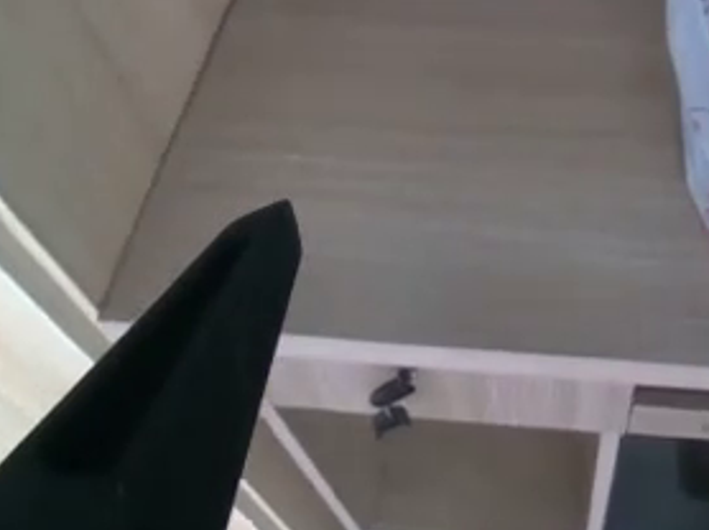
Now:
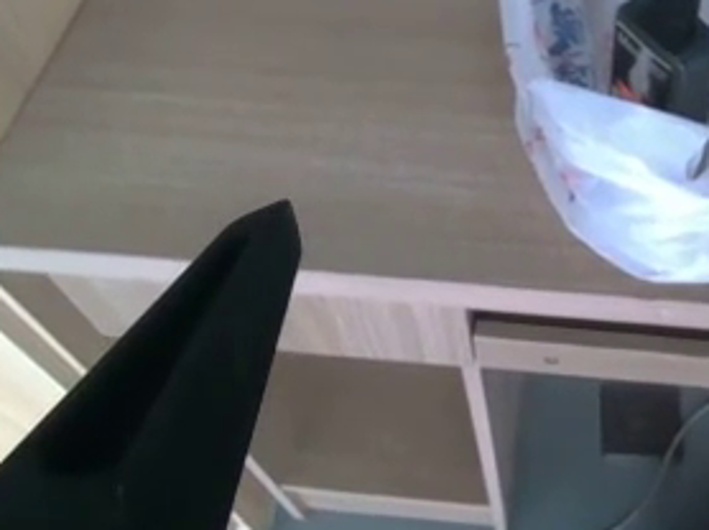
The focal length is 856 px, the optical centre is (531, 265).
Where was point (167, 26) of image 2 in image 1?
[300, 80]
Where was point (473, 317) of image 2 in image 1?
[638, 390]
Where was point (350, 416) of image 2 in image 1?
[431, 459]
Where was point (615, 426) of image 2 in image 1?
[693, 475]
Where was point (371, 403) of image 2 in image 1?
[451, 445]
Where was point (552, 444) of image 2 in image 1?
[631, 482]
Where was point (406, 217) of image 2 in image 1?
[583, 290]
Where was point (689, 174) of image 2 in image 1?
out of view
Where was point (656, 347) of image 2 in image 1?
out of view
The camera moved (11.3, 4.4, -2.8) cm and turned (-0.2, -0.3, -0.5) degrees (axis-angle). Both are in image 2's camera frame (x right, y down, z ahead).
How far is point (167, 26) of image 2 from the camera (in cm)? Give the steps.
Same point in image 1: (300, 80)
Lens distortion: small
With the camera's turn undone = (300, 80) rotated by (0.2, 0.3, 0.5) degrees = (306, 75)
Shift in x = 306 - 167 = 139 px
Pixels from centre = 306 - 531 = -225 px
Depth = (focal length * move right - pixels from centre * move ahead) / shift = (856 * 11.3 - (-225) * (-2.8)) / 139 = (9672.8 - 630) / 139 = 9042.8 / 139 = 65.1 cm
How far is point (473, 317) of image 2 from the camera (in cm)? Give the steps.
Same point in image 1: (638, 390)
Lens distortion: small
With the camera's turn undone = (638, 390) rotated by (0.2, 0.3, 0.5) degrees = (641, 388)
Shift in x = 641 - 473 = 168 px
Pixels from centre = 641 - 531 = 110 px
Depth = (focal length * move right - pixels from centre * move ahead) / shift = (856 * 11.3 - 110 * (-2.8)) / 168 = (9672.8 - (-308)) / 168 = 9980.8 / 168 = 59.4 cm
